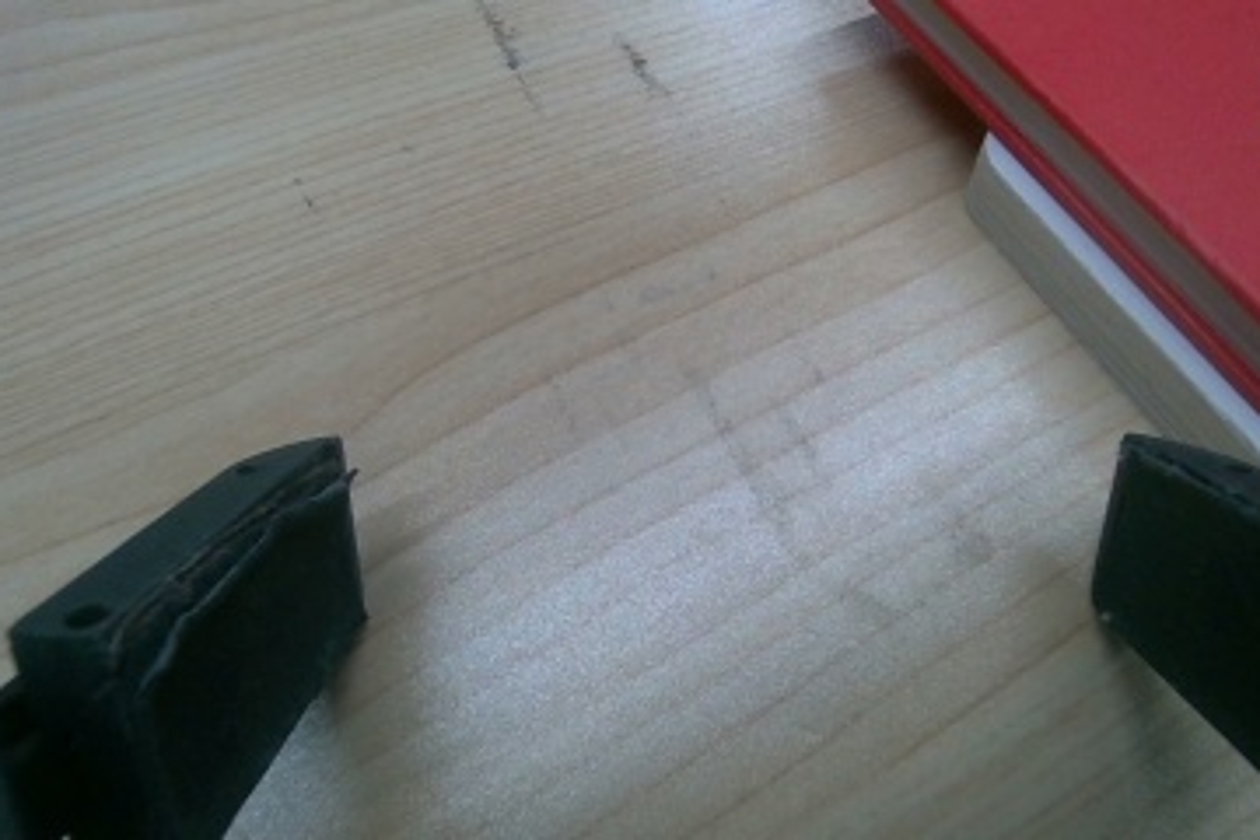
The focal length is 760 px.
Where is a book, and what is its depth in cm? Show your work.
Position in the image: (1170, 383)
Opposite edges: (1110, 372), (1166, 319)
Size in the image = sqrt((1166 - 1110)**2 + (372 - 319)**2) = 77 px
Actual size ~ 1.0 cm
Depth = focal length * actual size / size in the image = 760 * 1.0 / 77 = 9.9 cm
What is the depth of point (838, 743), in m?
0.089
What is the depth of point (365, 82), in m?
0.139
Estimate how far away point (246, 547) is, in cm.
6.7
